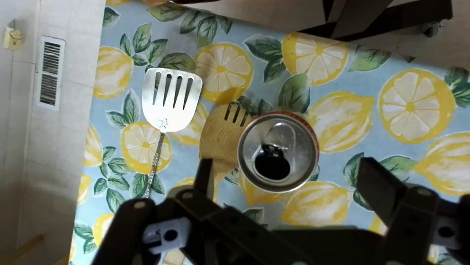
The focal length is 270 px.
- Find the depth of the silvery soda can. Use millimetres. A rough figure will do. Answer in JSON.
- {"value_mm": 184}
- If I drew a straight line from the metal spatula at (172, 85) to the silvery soda can at (278, 154), how long would it be? Use millimetres. A rough figure will do. Answer in JSON.
- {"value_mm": 196}
- Is the silvery soda can's width under 30 millimeters? Answer in JSON.
- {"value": false}
